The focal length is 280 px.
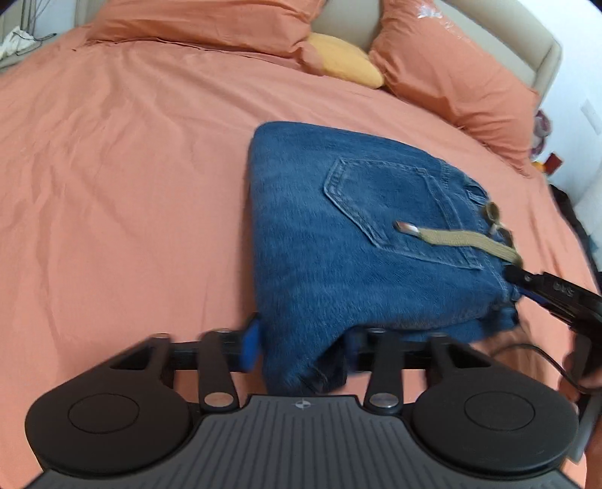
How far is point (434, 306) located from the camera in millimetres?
147

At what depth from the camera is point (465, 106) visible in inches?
23.28

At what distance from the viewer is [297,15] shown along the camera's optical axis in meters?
0.462

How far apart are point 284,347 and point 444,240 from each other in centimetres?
13.4

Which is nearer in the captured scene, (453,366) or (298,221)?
(453,366)

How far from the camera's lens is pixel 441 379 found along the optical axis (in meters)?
0.064

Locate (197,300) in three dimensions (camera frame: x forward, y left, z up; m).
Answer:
(0.159, 0.063, -0.030)

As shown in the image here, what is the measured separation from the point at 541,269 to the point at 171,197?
52.7cm

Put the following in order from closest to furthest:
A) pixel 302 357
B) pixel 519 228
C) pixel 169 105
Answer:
1. pixel 302 357
2. pixel 169 105
3. pixel 519 228

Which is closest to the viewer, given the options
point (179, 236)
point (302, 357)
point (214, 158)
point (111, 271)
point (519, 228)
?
point (302, 357)

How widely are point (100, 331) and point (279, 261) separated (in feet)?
0.374

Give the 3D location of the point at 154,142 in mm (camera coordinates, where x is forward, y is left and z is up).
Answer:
(232, 145, 107)

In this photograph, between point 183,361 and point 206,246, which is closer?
point 183,361

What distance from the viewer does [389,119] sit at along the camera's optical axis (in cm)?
45.1

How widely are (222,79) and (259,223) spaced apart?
33.1cm

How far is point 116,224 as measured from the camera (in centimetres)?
16.9

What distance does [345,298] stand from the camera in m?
0.138

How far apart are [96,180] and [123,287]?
11.1cm

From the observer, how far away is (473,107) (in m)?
0.591

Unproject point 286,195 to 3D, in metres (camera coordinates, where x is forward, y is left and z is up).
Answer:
(0.180, 0.010, 0.036)

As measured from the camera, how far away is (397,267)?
0.520 feet

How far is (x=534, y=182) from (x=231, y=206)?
39.33 inches

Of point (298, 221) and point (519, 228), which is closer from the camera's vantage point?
point (298, 221)
